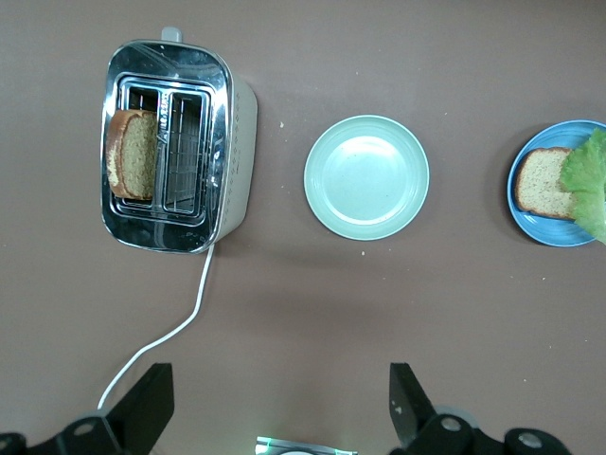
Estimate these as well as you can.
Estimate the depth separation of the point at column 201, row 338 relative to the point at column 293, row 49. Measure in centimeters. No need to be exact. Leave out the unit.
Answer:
10
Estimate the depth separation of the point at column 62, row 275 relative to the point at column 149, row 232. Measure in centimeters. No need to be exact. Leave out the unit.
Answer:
21
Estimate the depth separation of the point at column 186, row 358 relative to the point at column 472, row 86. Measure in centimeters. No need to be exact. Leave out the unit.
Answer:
11
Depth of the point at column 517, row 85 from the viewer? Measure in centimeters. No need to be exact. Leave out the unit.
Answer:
57
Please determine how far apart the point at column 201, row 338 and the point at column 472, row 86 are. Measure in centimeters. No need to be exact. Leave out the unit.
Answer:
63
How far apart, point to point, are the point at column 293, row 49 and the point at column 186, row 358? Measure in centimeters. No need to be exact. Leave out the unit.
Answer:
57
